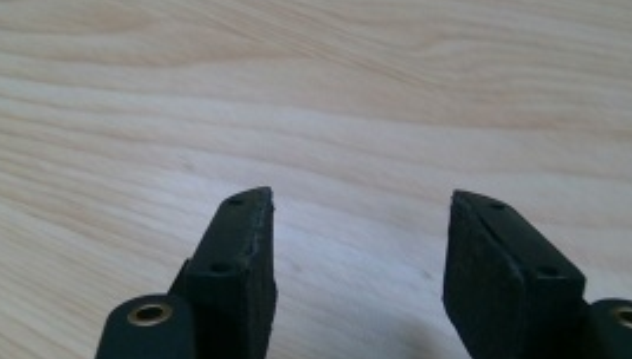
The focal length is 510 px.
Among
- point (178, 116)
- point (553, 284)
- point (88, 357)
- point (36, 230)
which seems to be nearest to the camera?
point (553, 284)

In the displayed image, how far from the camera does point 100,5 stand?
194 mm

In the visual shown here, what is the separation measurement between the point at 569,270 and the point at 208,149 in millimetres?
109

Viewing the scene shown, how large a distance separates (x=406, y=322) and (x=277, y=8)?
0.123 meters

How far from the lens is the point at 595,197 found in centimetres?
13.9

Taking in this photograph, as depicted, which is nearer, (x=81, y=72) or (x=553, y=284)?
(x=553, y=284)

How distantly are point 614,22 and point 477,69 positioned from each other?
5.4cm

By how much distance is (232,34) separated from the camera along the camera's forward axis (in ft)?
0.598

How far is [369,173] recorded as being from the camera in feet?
0.480

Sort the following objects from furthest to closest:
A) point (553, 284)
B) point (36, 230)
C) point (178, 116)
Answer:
point (178, 116), point (36, 230), point (553, 284)

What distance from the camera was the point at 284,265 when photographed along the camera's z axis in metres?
0.131

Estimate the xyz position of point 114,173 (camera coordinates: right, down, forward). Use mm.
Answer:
(-59, -2, 151)

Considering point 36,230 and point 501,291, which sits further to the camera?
point 36,230

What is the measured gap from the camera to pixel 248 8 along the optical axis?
0.623ft

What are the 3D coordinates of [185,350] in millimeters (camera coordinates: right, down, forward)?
(-16, 21, 61)

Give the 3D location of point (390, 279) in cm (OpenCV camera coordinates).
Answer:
(1.9, 2.5, 12.8)

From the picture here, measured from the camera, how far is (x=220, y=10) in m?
0.190

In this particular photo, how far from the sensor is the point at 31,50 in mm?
182

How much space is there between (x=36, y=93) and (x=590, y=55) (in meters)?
0.182

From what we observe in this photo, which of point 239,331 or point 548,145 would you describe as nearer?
point 239,331

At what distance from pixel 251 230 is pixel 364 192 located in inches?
2.53

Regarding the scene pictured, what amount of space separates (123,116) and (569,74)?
14.2cm

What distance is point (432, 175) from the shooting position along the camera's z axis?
14.5 cm
